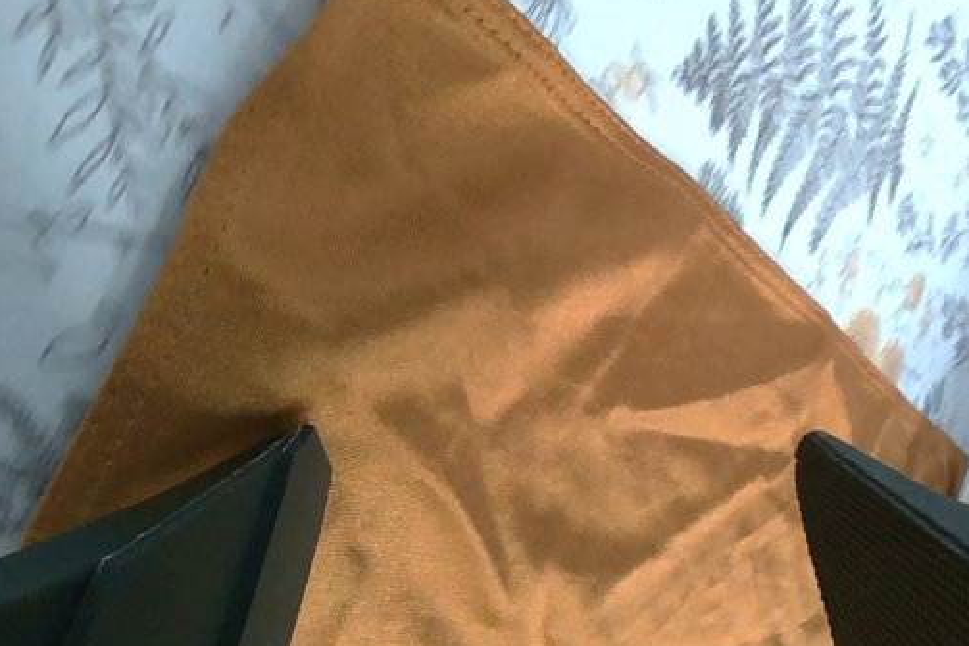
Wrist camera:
<question>how far left-right is the cloth located at 460,283 relative to the hand
Tell me briefly.</question>
<answer>19 millimetres left.</answer>
<question>Along the approach direction, how far is the cloth located at 460,283 past the fingertips? Tell me briefly.</question>
<answer>34 millimetres or so.</answer>
